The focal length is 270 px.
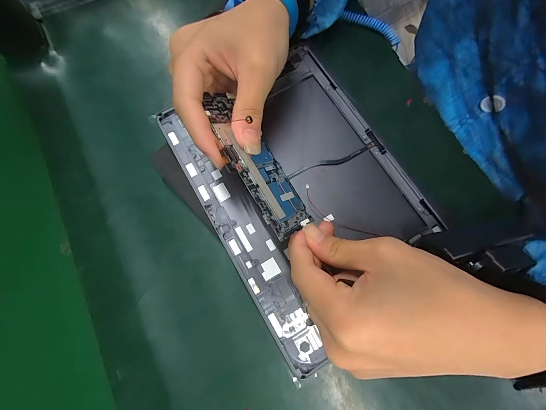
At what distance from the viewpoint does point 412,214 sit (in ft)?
0.776

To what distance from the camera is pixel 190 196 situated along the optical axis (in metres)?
0.239

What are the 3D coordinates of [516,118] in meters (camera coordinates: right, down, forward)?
(0.235, -0.083, 0.260)

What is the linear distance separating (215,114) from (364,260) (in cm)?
14.7

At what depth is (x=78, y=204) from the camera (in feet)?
0.854

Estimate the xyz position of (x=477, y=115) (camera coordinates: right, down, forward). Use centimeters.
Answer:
(21.6, -9.4, 28.4)

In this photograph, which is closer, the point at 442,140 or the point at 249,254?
the point at 249,254

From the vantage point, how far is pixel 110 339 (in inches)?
8.94

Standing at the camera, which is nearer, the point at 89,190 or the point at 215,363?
the point at 215,363

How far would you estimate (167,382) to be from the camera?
0.222 metres

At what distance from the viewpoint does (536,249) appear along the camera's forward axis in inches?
7.97

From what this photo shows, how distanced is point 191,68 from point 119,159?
0.151m

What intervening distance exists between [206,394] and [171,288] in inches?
3.60

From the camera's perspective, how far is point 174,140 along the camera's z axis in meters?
0.254

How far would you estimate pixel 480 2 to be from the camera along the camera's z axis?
0.247 meters

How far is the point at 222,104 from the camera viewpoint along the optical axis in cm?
21.0

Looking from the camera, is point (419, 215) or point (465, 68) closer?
point (419, 215)

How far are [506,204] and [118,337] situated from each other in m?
0.399

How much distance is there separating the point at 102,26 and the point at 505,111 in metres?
0.441

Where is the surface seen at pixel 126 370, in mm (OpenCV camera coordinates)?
(-121, 137, 223)

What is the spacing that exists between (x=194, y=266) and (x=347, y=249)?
5.60 inches
